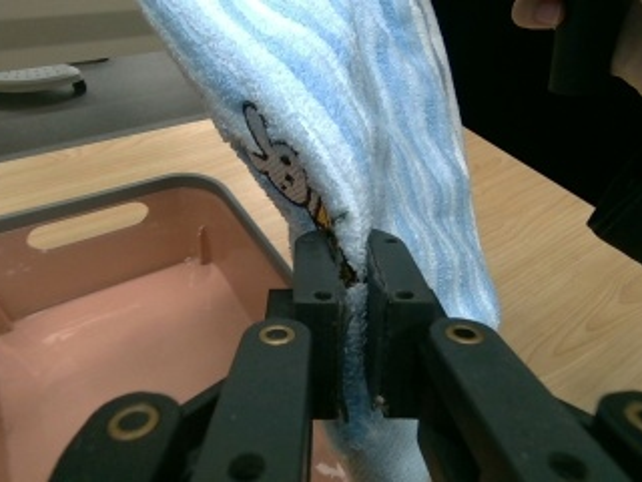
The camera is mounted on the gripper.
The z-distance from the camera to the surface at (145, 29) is 133 cm.
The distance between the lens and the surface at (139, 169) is 48 cm.
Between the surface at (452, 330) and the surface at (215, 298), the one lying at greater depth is the surface at (215, 298).
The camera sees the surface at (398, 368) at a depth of 8 cm.
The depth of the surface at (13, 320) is 31 cm.
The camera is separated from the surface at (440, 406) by 7 cm.
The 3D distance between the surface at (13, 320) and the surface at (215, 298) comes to 15 cm.
